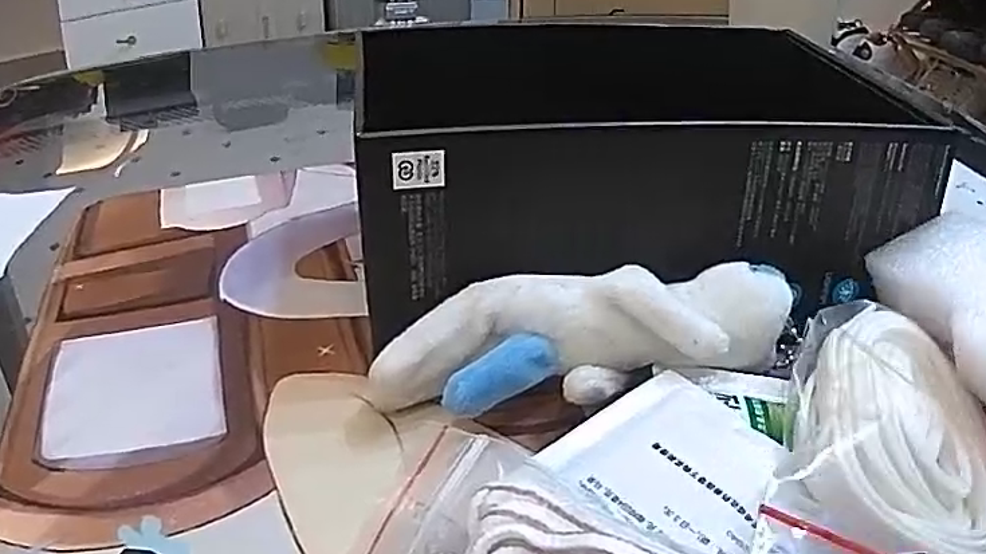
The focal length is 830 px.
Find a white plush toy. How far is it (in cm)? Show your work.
Location: (506, 331)
Edges: (380, 353), (784, 323)
Size in pixels = √((784 − 380)² + (353 − 323)²) = 405 px
Real size ≈ 10.7 cm
Depth = focal length × real size / size in pixels = 830 × 10.7 / 405 = 21.9 cm
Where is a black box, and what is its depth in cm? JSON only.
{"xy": [522, 144], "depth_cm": 19.9}
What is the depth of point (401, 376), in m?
0.205
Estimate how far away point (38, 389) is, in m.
0.224
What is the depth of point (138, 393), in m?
0.225
